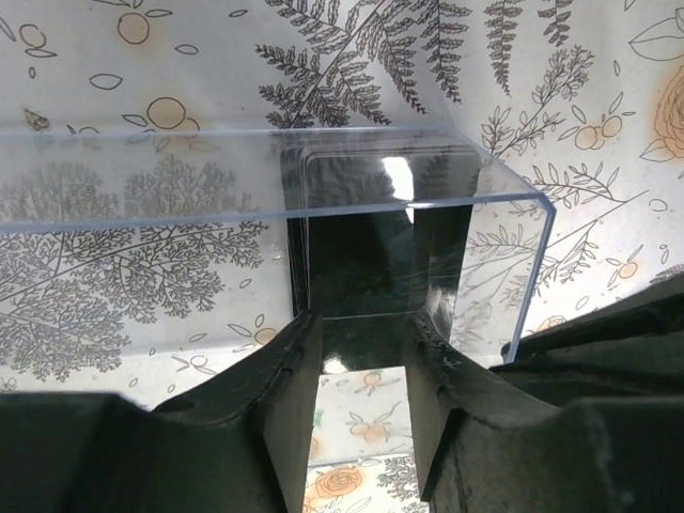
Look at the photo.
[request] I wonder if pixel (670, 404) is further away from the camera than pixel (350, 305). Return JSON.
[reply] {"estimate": false}
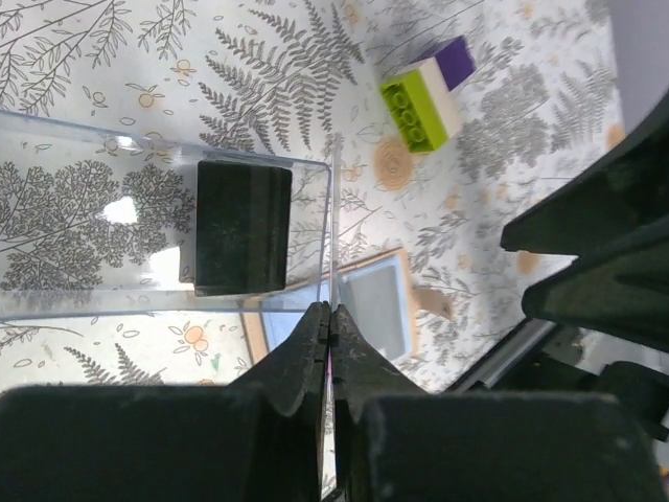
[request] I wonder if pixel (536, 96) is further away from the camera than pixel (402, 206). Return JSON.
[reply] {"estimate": true}
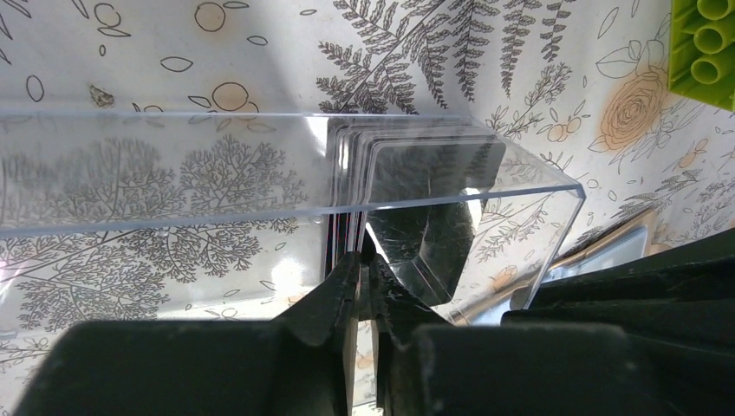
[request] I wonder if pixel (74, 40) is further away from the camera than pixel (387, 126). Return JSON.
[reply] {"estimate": false}
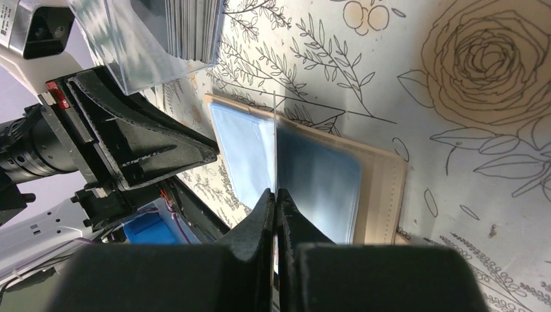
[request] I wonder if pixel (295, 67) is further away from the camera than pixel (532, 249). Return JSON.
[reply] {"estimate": true}
